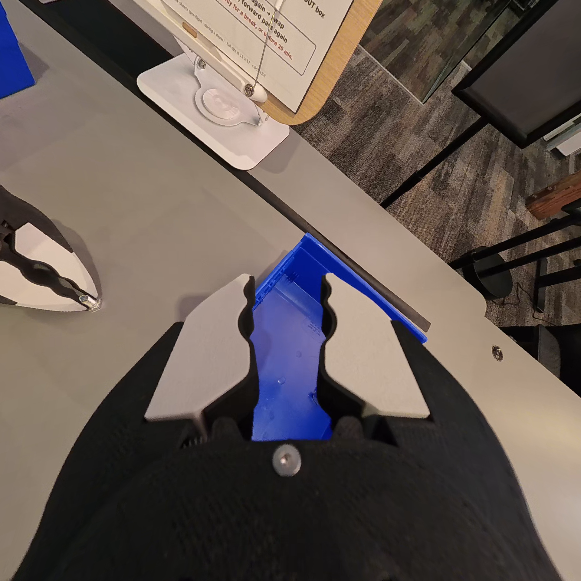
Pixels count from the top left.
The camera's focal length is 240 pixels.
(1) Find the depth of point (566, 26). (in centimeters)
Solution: Point (566, 26) lies at roughly 43.5 centimeters from the camera.
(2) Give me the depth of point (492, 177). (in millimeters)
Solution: In this image, the depth of point (492, 177) is roughly 2177 millimeters.
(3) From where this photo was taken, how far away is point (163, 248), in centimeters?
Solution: The depth of point (163, 248) is 33.6 centimeters.
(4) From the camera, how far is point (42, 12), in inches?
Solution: The camera is separated from point (42, 12) by 14.5 inches.
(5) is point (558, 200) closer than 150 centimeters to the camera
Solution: no
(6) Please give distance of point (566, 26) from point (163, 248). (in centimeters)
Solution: In the real scene, point (566, 26) and point (163, 248) are separated by 79.1 centimeters, point to point.
